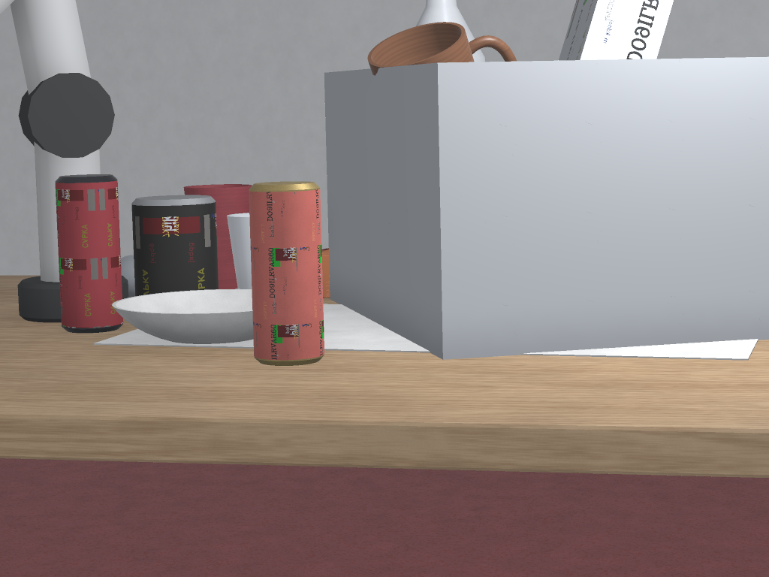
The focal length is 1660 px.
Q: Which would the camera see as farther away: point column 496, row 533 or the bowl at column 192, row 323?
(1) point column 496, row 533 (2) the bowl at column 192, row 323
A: 1
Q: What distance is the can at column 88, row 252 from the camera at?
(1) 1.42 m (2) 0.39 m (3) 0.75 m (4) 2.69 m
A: 1
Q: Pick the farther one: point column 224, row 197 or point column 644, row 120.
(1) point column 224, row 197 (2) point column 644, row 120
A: 1
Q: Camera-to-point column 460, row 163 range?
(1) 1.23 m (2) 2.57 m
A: 1
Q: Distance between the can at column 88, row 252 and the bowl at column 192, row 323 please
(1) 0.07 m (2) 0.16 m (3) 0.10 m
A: 2
